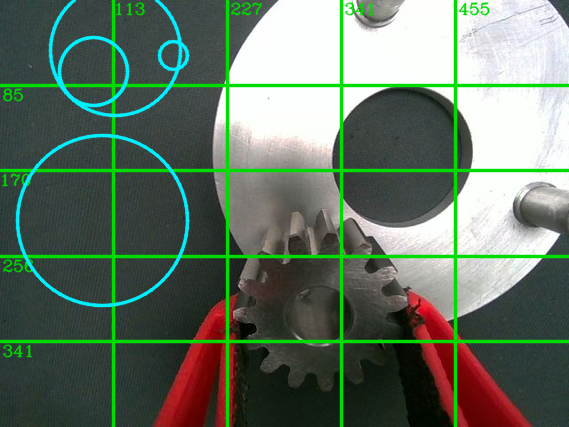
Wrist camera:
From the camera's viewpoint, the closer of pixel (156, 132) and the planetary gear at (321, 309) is the planetary gear at (321, 309).
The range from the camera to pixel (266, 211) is 5 inches.
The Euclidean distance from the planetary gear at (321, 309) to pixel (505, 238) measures 3 inches.
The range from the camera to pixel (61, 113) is 5 inches.
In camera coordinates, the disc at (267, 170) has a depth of 5 inches.
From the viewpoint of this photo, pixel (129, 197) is 5 inches away.
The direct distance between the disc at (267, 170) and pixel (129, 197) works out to 2 inches.
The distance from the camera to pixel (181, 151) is 5 inches.
